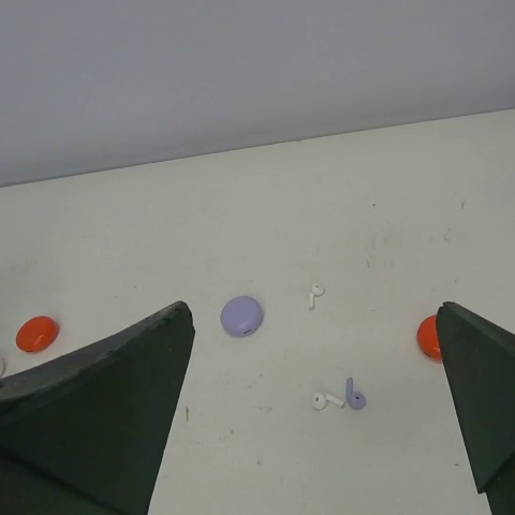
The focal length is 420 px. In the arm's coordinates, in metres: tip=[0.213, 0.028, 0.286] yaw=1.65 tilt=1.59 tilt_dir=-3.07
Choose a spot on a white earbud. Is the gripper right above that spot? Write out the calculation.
White earbud: pixel (315, 290)
Spot straight below the gripper: (383, 486)
Offset right in the image ≈ -0.058 m
Offset up in the image ≈ 0.214 m
Image right, in the arm's axes = (cos(yaw), sin(yaw)) = (cos(1.65), sin(1.65)) = (-0.079, 0.997)
Image up, in the arm's axes = (-sin(yaw), cos(yaw)) = (-0.997, -0.079)
Move = offset right * image right + offset up * image up = -0.058 * (-0.079, 0.997) + 0.214 * (-0.997, -0.079) = (-0.209, -0.075) m
Goal = tip + move = (0.213, 0.028) + (-0.209, -0.075) = (0.004, -0.047) m
Distance to move = sqrt((-0.209)^2 + (-0.075)^2) = 0.222 m
Lined up (within 0.02 m)? 0.222 >= 0.02, so no
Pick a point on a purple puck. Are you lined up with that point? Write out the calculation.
Purple puck: pixel (243, 313)
Spot straight below the gripper: (383, 486)
Offset right in the image ≈ -0.140 m
Offset up in the image ≈ 0.182 m
Image right, in the arm's axes = (cos(yaw), sin(yaw)) = (cos(1.65), sin(1.65)) = (-0.079, 0.997)
Image up, in the arm's axes = (-sin(yaw), cos(yaw)) = (-0.997, -0.079)
Move = offset right * image right + offset up * image up = -0.140 * (-0.079, 0.997) + 0.182 * (-0.997, -0.079) = (-0.170, -0.154) m
Goal = tip + move = (0.213, 0.028) + (-0.170, -0.154) = (0.043, -0.126) m
Distance to move = sqrt((-0.170)^2 + (-0.154)^2) = 0.229 m
Lined up (within 0.02 m)? 0.229 >= 0.02, so no
